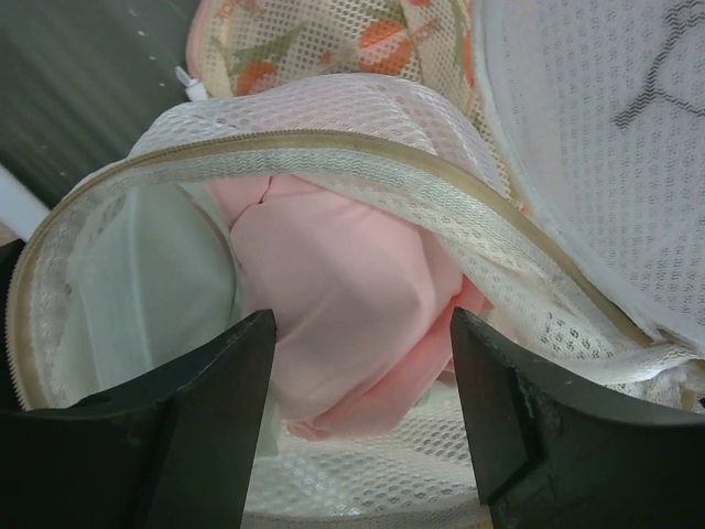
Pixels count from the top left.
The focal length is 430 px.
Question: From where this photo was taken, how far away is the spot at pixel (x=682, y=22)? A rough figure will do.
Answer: It's 11 cm away.

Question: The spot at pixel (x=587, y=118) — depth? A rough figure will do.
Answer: That's 13 cm.

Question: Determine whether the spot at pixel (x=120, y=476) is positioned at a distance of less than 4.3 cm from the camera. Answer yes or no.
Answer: No

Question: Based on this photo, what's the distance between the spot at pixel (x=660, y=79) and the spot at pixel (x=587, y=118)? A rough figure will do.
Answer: 2 cm

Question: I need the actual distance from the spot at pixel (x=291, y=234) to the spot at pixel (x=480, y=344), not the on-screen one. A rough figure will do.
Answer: Somewhere around 7 cm.

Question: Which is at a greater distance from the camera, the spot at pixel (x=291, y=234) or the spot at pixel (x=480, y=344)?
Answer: the spot at pixel (x=291, y=234)

